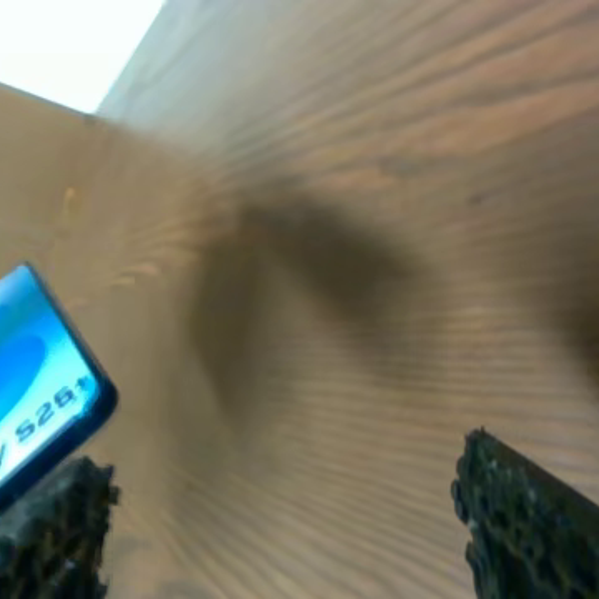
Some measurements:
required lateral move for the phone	left
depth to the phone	6 inches
